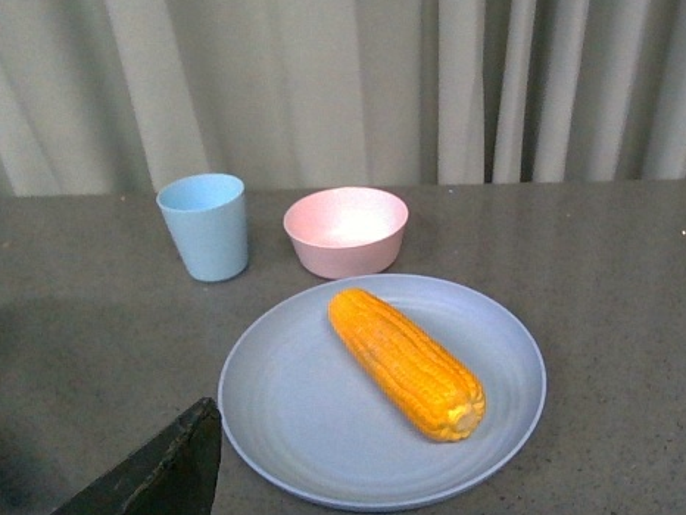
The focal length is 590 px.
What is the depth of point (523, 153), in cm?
73.1
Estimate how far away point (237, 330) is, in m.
0.495
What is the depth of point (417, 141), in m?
0.717
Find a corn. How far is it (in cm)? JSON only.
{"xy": [417, 373], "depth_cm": 38.0}
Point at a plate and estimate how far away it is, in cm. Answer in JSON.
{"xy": [312, 424], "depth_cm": 39.8}
